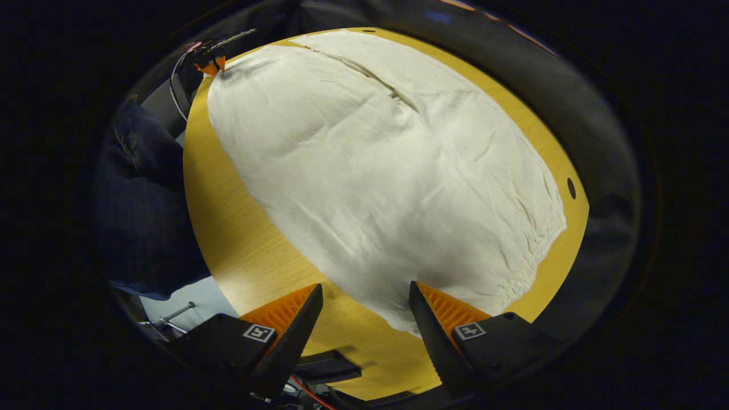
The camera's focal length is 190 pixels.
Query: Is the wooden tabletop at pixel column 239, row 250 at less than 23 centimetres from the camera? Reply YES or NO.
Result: YES
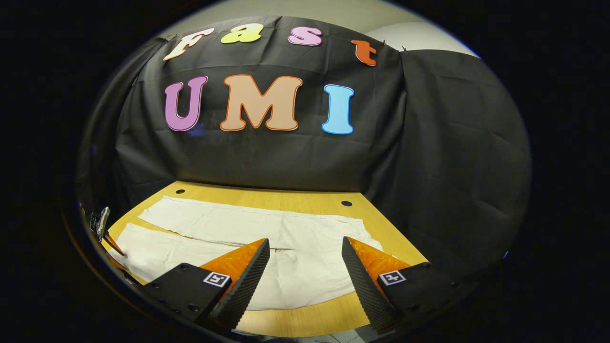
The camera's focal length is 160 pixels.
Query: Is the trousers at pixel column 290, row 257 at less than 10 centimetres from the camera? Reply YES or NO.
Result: NO
